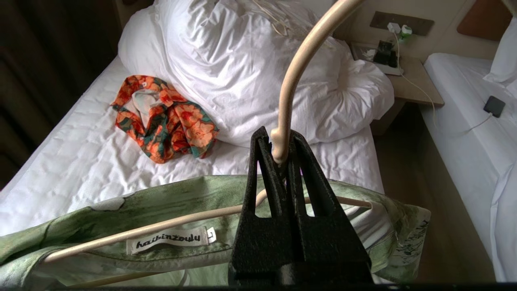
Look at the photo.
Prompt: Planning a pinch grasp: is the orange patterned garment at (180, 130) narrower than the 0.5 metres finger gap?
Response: yes

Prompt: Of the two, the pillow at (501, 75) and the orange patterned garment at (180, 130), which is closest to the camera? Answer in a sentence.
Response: Of the orange patterned garment at (180, 130) and the pillow at (501, 75), the one nearer the lens is the orange patterned garment.

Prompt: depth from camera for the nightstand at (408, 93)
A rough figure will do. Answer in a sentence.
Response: The distance between the lens and the nightstand at (408, 93) is 1.4 metres.

